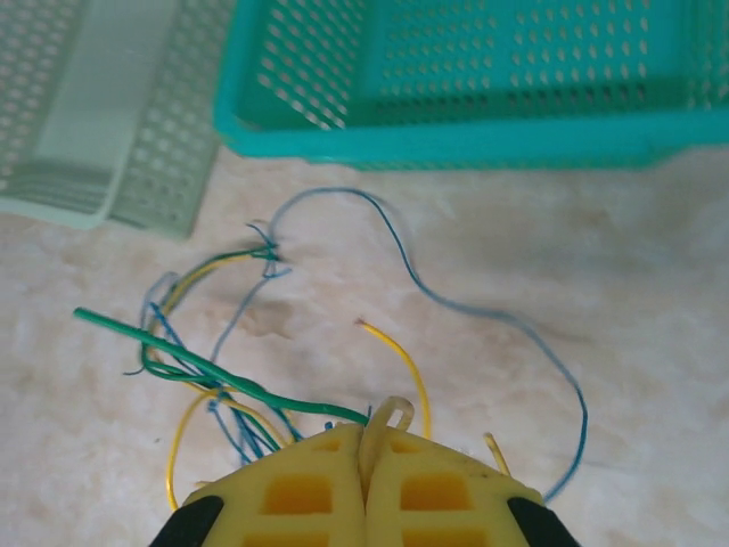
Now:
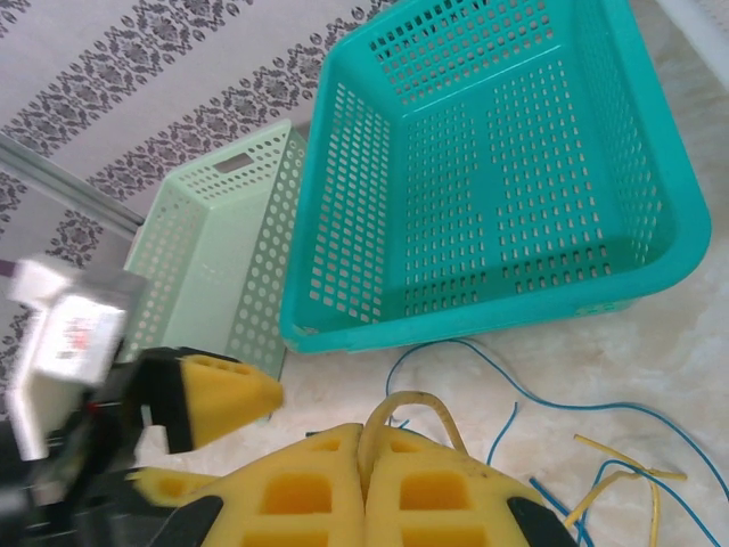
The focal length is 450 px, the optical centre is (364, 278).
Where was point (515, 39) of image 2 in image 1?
out of view
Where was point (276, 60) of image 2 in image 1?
out of view
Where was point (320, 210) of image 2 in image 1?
out of view
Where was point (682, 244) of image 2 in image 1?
out of view
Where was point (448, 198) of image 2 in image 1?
out of view
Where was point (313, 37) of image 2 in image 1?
out of view
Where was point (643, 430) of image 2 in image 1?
[629, 306]
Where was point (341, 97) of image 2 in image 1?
out of view
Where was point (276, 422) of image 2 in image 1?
[197, 242]
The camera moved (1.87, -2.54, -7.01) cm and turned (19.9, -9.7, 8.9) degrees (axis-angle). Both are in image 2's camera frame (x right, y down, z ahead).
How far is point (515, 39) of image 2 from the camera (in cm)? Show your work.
Match in image 1: out of view, so can't triangulate
Depth ≈ 43.4 cm
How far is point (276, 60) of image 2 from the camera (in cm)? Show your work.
Match in image 1: out of view, so can't triangulate
Depth ≈ 55.4 cm
